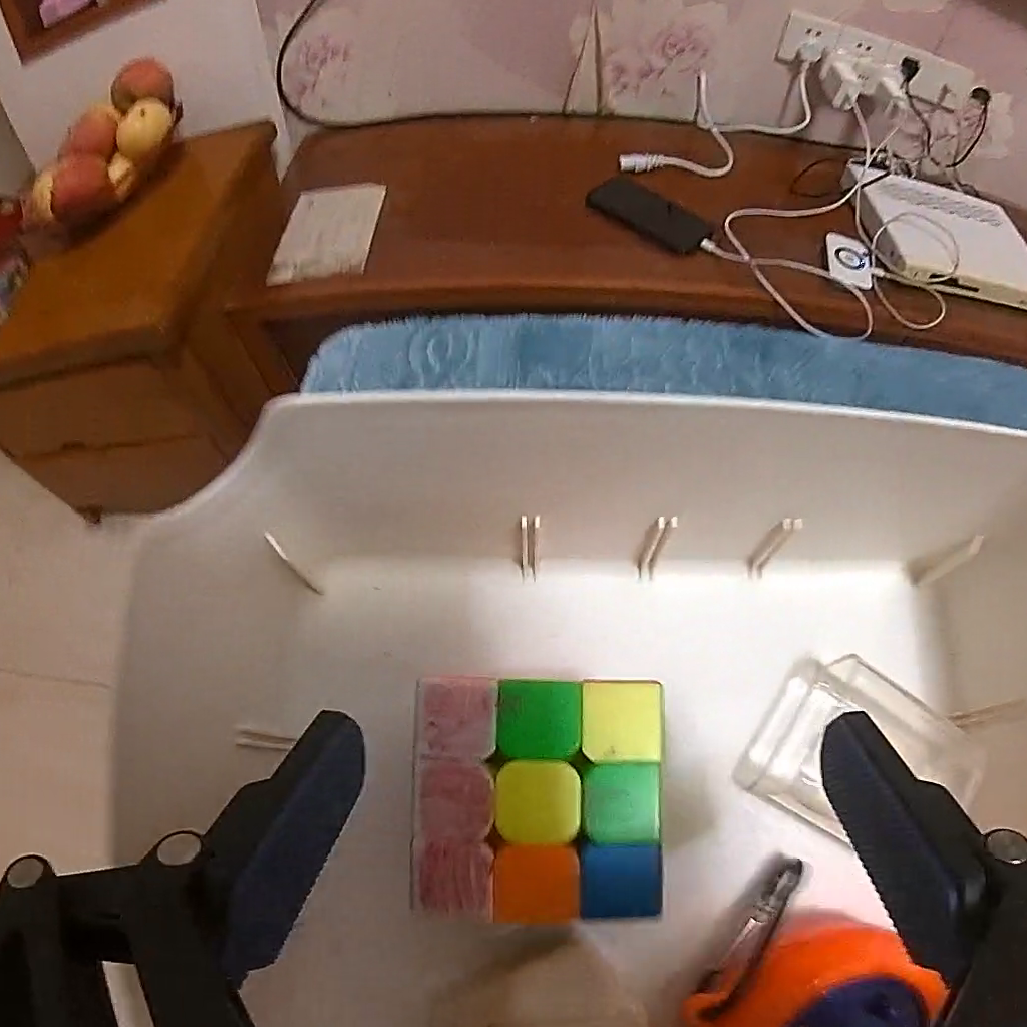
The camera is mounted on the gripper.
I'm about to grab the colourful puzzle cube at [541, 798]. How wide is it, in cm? 1.8 cm wide.
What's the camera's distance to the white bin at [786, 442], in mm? The depth is 133 mm.
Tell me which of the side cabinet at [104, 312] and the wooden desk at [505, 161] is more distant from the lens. The wooden desk is the farther one.
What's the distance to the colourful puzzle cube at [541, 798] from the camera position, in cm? Looks like 11.6 cm.
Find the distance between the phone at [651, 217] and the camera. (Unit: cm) Roughly 66.4 cm from the viewpoint.
